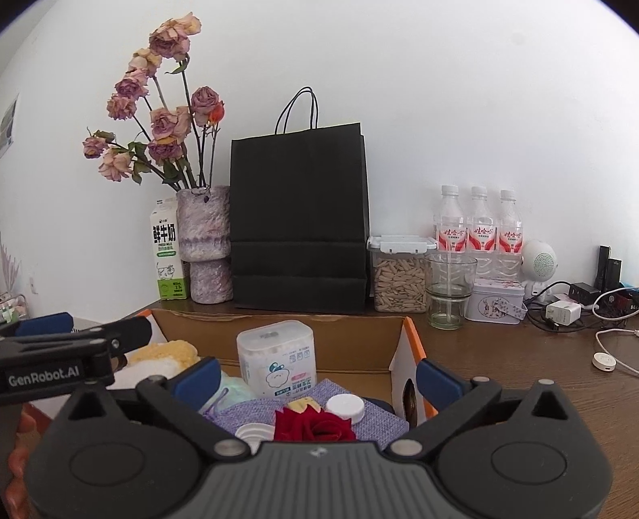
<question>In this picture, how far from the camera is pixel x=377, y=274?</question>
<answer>19.7 in.</answer>
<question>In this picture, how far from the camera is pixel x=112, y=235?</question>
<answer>30.4 in.</answer>
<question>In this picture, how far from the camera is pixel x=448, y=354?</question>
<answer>13.8 in.</answer>
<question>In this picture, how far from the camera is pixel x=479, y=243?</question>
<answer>19.6 in.</answer>
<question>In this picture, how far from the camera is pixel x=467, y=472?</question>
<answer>1.6 in.</answer>
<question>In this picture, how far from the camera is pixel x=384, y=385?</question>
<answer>11.5 in.</answer>
